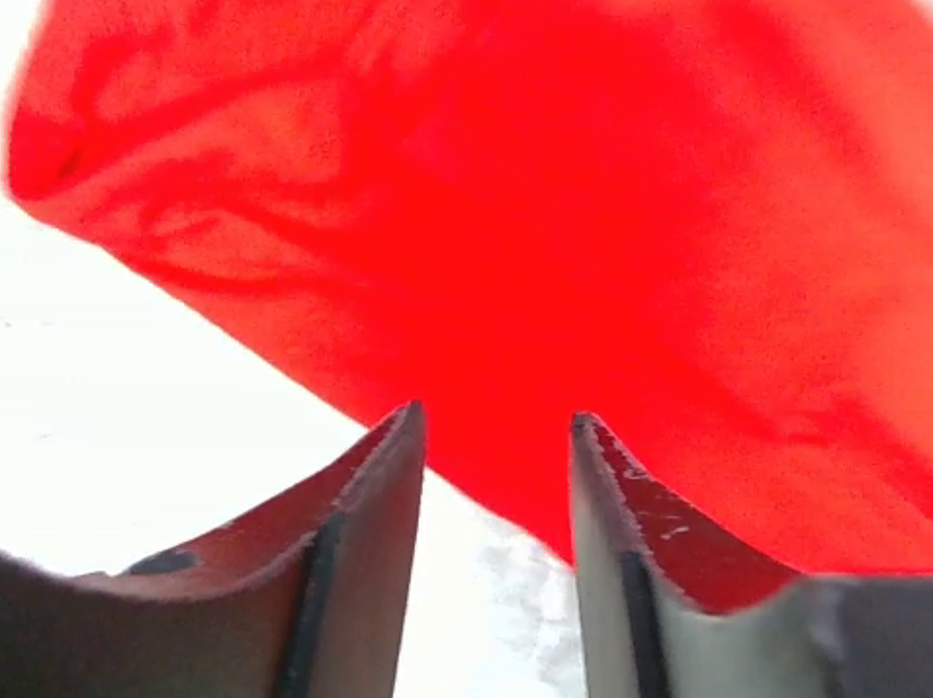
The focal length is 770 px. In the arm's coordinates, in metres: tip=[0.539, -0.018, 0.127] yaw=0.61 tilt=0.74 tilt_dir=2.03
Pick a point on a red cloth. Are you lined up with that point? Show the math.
Red cloth: at (509, 143)
Going straight down, the gripper lands at: (466, 341)
Offset right in the image: about 0.014 m
Offset up in the image: about 0.064 m
Image right, in the arm's axes = (cos(yaw), sin(yaw)) = (cos(0.61), sin(0.61)) = (0.820, 0.573)
Image up, in the arm's axes = (-sin(yaw), cos(yaw)) = (-0.573, 0.820)
Move = offset right * image right + offset up * image up = 0.014 * (0.820, 0.573) + 0.064 * (-0.573, 0.820) = (-0.025, 0.061) m
Target = tip + move = (0.539, -0.018) + (-0.025, 0.061) = (0.514, 0.043) m
Length of the move = sqrt((-0.025)^2 + 0.061^2) = 0.066 m
Lined up (within 0.02 m)? 0.066 >= 0.02, so no
